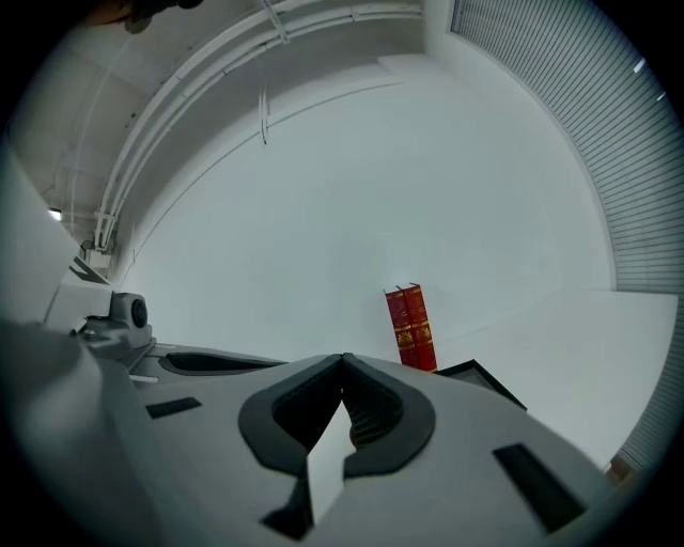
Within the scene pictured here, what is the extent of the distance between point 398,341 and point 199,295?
1.121 metres

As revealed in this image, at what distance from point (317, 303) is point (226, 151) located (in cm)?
121.1

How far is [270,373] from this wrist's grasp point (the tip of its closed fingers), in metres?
0.046

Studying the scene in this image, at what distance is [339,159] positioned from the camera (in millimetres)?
638

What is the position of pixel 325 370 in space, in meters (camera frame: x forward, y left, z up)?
(0.086, 0.010, -0.056)

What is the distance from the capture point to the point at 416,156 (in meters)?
0.568

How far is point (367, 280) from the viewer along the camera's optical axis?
60.5 centimetres

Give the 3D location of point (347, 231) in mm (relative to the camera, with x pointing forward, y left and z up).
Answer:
(624, -22, 167)

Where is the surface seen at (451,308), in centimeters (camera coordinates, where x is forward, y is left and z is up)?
(53.4, -41.2, -13.2)

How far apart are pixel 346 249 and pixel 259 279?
1.416 ft

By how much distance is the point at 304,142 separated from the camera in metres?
0.679

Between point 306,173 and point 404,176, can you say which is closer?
point 404,176

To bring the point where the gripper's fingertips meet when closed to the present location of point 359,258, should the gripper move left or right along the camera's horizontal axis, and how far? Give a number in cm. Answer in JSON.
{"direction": "right", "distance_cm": 7.4}

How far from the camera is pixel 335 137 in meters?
0.646

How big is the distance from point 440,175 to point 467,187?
12.3 cm

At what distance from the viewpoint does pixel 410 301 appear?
419 mm

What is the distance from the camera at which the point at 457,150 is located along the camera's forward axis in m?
0.524

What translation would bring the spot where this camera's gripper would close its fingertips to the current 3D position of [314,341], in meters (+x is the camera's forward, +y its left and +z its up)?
(0.537, 0.109, -0.233)

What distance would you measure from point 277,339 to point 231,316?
306mm

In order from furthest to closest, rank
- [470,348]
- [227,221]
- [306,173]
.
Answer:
[227,221] > [306,173] > [470,348]

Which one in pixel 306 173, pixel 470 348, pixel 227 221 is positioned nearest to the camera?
pixel 470 348

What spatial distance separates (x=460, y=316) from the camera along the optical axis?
0.525 metres

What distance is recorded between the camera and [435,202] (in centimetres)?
55.3

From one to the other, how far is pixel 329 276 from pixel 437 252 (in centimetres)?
42.5

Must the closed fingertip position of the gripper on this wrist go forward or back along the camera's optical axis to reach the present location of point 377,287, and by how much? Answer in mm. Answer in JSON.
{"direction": "forward", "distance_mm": 490}

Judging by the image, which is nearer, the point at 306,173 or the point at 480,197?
the point at 480,197

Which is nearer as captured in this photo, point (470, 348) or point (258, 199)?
point (470, 348)
